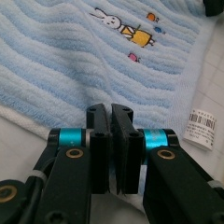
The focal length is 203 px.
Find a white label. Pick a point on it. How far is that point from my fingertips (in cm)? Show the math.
Where the fingertips would meet: pixel (105, 125), depth ~ 11.4 cm
White label: pixel (201, 128), depth ~ 13.7 cm
Ahead = object depth - fingertip depth = 13.7 - 11.4 = 2.3 cm
Right of the fingertips ~ 6.7 cm
Down from the fingertips ~ 0.4 cm
Straight-line distance = sqrt(ahead**2 + right**2 + down**2) = sqrt(2.3**2 + 6.7**2 + 0.4**2) = 7.1 cm
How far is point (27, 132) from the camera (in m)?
0.11
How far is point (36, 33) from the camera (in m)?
0.15
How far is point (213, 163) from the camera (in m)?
0.12
